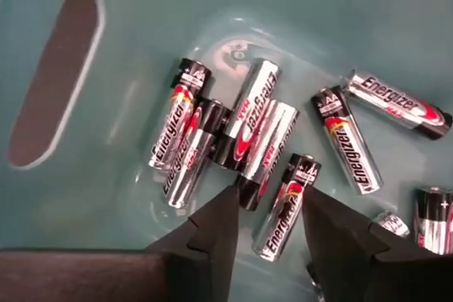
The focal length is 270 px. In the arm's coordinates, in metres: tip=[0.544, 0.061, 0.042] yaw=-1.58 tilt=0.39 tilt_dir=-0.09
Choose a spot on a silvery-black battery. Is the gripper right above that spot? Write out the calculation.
Silvery-black battery: pixel (285, 208)
Spot straight below the gripper: (268, 198)
Error right in the picture ≈ 0.007 m
Error up in the picture ≈ -0.004 m
Picture right, in the arm's axes = (cos(yaw), sin(yaw)) = (cos(-1.58), sin(-1.58)) = (-0.009, -1.000)
Picture up, in the arm's axes = (-sin(yaw), cos(yaw)) = (1.000, -0.009)
Move = error right × picture right + error up × picture up = 0.007 × (-0.009, -1.000) + (-0.004) × (1.000, -0.009) = (-0.004, -0.007) m
Goal = tip + move = (0.544, 0.061) + (-0.004, -0.007) = (0.540, 0.054) m
Distance to move = √((-0.004)² + (-0.007)²) = 0.008 m
Lined up (within 0.02 m)? 0.008 < 0.02, so yes
